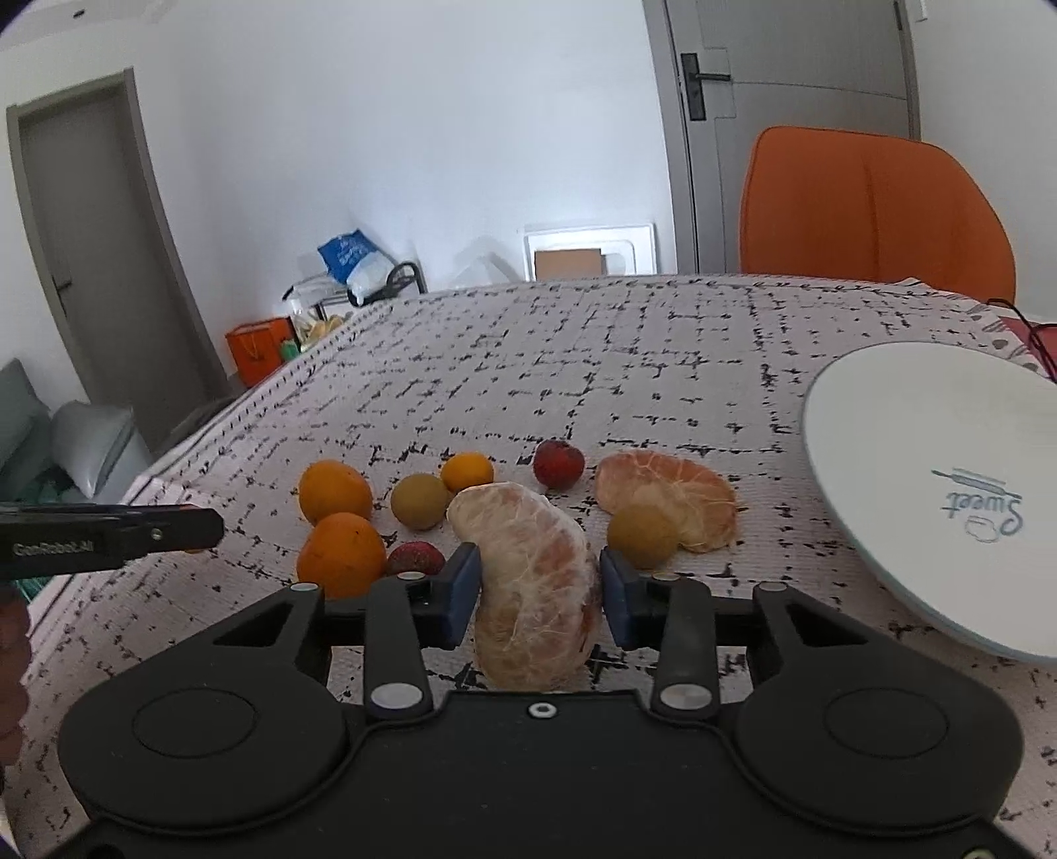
To move the peeled segment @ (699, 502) away from the middle of the image, do I slide it right or left? Return JSON.

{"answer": "right"}

Poking the peeled segment so it moves away from the image's vertical centre line: left or right side? Return JSON.

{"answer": "left"}

